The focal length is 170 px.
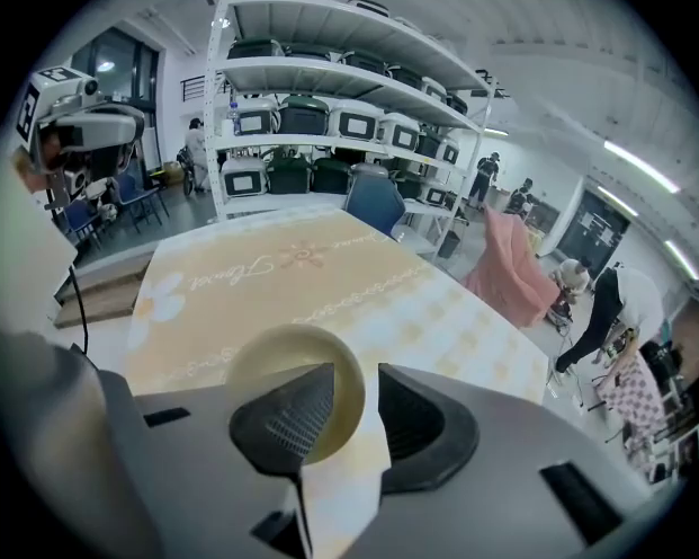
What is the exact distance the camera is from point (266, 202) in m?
0.98

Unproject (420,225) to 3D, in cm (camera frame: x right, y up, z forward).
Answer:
(93.2, 71.0, 208.4)

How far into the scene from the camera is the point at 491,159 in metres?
3.12

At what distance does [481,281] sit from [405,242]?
947 mm

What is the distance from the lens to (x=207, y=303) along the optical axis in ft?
0.75

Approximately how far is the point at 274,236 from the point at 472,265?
97.24 inches

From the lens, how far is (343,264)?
343 millimetres

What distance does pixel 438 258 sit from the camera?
199.3 centimetres

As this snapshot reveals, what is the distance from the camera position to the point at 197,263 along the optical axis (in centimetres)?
29.8

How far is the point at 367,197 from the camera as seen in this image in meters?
1.06

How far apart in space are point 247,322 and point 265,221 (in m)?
0.35

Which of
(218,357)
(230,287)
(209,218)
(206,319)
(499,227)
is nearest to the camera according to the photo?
(218,357)

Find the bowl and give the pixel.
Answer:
(274, 360)

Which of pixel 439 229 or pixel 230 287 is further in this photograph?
pixel 439 229

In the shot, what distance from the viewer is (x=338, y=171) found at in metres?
1.11

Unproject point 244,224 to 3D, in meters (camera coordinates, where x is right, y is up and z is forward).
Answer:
(-0.303, 0.158, 0.438)

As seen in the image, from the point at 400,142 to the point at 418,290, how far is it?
117.7 cm

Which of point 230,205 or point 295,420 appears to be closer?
point 295,420
